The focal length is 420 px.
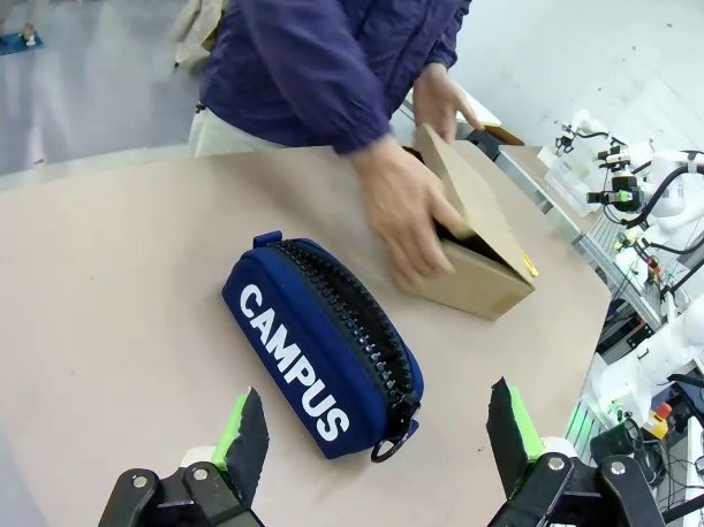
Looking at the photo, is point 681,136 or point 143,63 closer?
point 143,63

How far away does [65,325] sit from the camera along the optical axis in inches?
11.71

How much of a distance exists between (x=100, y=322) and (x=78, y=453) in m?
0.120

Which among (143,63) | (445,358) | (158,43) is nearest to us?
(445,358)

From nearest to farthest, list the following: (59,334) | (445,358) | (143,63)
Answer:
(59,334) < (445,358) < (143,63)

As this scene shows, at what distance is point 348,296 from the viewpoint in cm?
34.5

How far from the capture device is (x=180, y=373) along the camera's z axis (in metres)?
0.330

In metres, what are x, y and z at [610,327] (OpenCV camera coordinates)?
(1.491, 0.362, 2.072)

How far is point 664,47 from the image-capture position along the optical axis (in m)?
2.263

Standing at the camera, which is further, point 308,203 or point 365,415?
point 308,203

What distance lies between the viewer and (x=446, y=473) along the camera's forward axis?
390mm

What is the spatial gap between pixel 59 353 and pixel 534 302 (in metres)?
0.719

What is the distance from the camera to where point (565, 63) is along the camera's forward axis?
2802 mm

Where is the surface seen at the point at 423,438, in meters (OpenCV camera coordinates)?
(0.075, 0.184, 0.407)

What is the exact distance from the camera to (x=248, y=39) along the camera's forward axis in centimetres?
55.0

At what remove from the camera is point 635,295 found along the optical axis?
163.1cm

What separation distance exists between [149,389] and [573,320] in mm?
754

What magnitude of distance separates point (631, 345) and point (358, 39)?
6.194ft

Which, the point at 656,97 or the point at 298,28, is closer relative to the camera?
the point at 298,28

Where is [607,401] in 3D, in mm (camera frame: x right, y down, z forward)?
(614, 326, 831)

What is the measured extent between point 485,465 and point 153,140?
74.37 inches

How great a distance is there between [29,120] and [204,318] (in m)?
1.811

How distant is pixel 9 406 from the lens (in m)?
0.228
